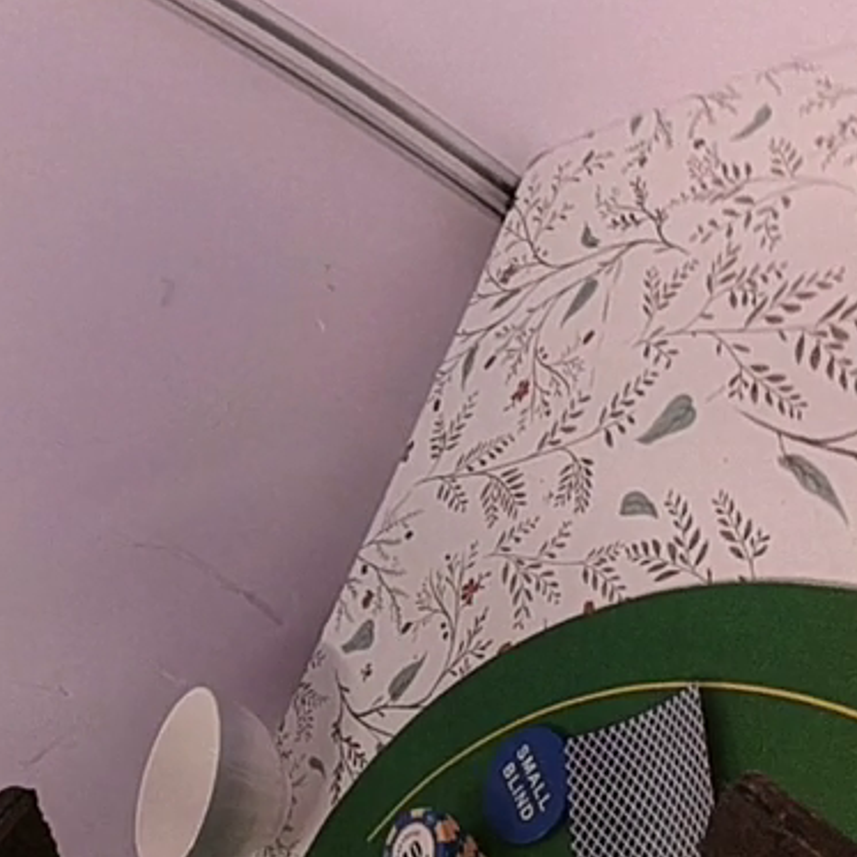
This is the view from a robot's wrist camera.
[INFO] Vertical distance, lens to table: 22.8 centimeters.
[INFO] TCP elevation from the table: 16.6 centimeters.
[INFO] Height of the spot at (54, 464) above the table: 19.1 centimeters.
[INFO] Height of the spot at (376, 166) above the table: 8.3 centimeters.
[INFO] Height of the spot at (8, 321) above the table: 25.9 centimeters.
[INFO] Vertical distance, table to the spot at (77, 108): 28.9 centimeters.
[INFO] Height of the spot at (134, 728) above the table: 6.8 centimeters.
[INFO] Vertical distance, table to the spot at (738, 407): 0.0 centimeters.
